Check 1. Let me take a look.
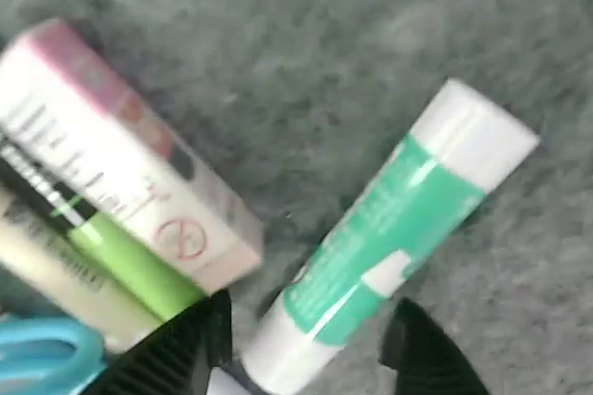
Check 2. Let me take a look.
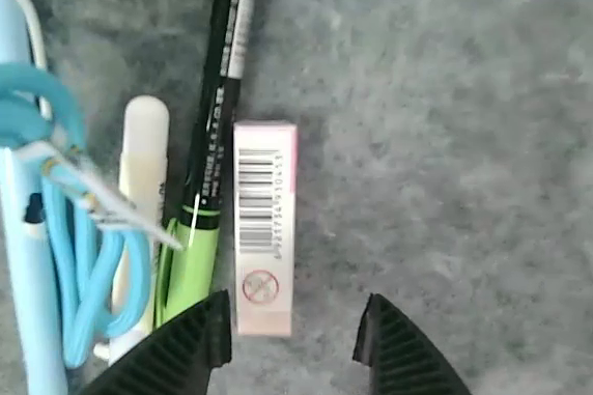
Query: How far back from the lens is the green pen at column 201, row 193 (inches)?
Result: 4.9 inches.
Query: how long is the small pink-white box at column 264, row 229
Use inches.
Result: 2.3 inches.
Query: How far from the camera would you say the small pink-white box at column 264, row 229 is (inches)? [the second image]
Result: 5.0 inches.
